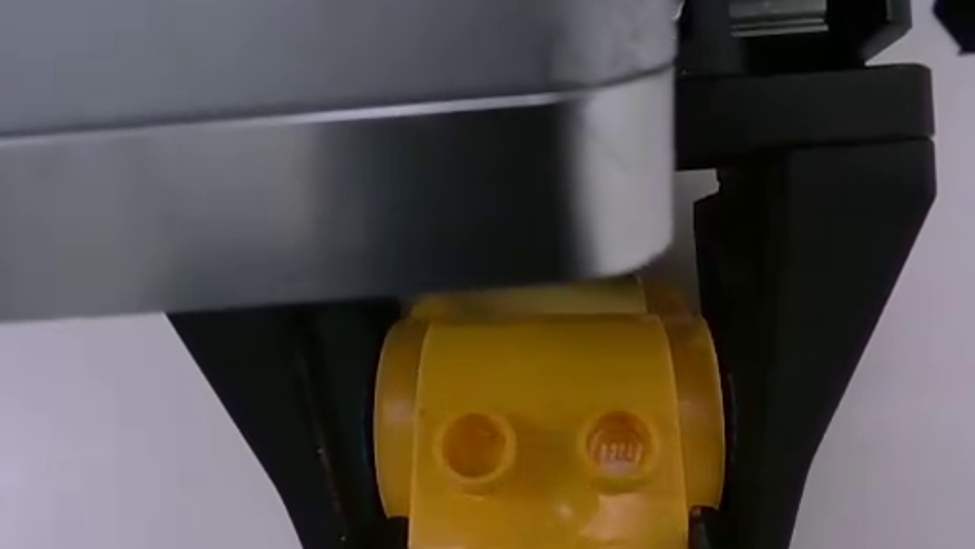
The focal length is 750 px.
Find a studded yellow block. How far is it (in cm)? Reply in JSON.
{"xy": [549, 431], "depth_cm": 8.9}
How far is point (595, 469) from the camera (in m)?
0.086
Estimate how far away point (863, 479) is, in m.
0.137
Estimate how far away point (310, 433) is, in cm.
10.1
